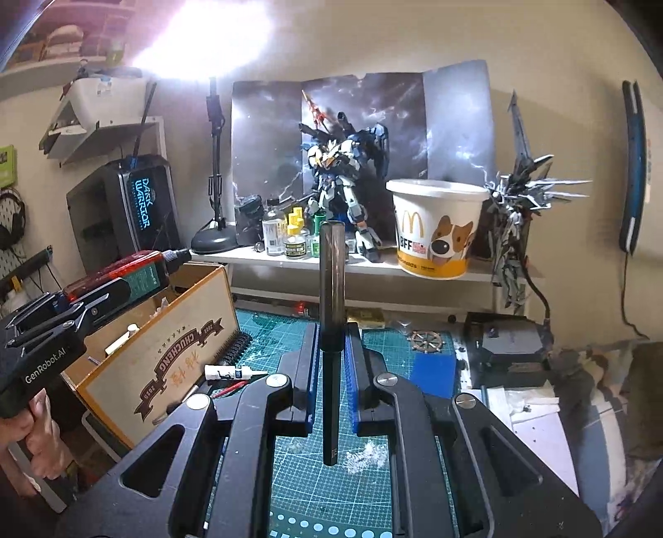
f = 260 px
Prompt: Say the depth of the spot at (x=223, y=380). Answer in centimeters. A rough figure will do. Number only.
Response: 37

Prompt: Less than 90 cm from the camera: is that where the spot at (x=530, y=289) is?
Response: yep

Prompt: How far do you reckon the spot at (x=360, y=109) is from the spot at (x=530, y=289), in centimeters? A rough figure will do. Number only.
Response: 50

